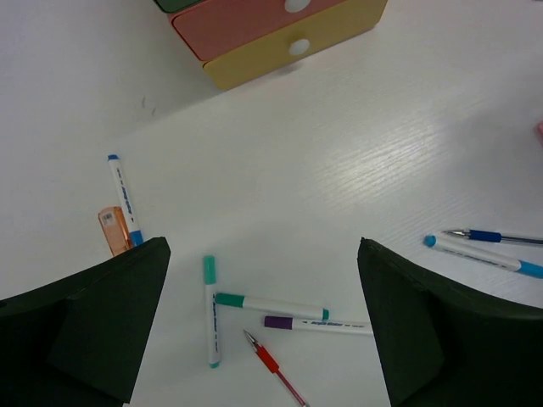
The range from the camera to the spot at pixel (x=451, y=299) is 7.7 cm.
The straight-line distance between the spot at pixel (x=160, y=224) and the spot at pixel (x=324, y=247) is 18.6 cm.
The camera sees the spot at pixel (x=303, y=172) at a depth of 36.3 cm.
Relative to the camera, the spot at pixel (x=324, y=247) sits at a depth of 35.9 cm.
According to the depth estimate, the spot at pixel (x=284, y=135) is 36.6 cm from the camera.
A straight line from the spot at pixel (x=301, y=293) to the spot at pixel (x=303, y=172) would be 13.2 cm long.
